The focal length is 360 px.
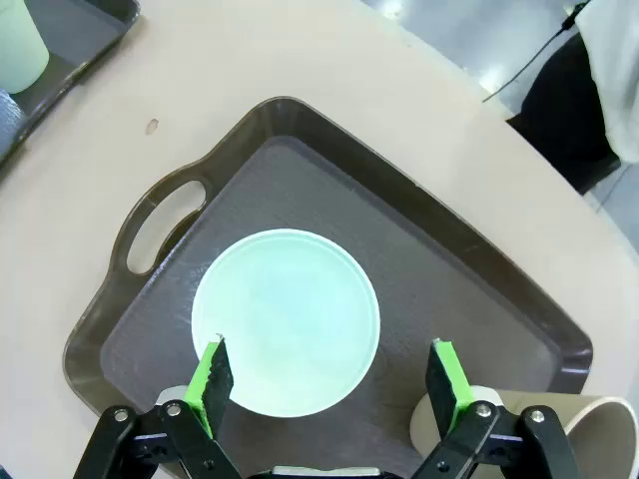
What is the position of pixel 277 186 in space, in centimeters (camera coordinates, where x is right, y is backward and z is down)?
(-3.6, -27.6, -4.8)

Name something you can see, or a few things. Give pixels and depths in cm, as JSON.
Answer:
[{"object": "taupe cup", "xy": [599, 439], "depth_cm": 14.0}, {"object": "mint green bowl", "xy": [285, 321], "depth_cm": 21.8}]

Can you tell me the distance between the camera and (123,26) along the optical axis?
0.28 meters

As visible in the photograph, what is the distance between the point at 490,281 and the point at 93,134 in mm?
371

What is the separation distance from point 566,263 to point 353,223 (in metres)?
0.23

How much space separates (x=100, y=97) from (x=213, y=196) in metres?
0.16

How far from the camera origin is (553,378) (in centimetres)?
28.3

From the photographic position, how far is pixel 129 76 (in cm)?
27.9

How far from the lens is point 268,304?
218 mm

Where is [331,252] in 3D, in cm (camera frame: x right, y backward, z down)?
(0.5, -22.0, 0.3)

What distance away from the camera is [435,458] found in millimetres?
72

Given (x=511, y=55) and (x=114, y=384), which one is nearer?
(x=114, y=384)

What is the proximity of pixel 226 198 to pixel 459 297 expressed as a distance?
0.20 meters

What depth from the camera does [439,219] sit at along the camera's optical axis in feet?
0.91

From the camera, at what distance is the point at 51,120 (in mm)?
260

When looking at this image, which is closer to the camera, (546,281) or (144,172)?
(144,172)

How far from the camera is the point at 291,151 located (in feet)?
0.92

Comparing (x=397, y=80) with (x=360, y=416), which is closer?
(x=360, y=416)
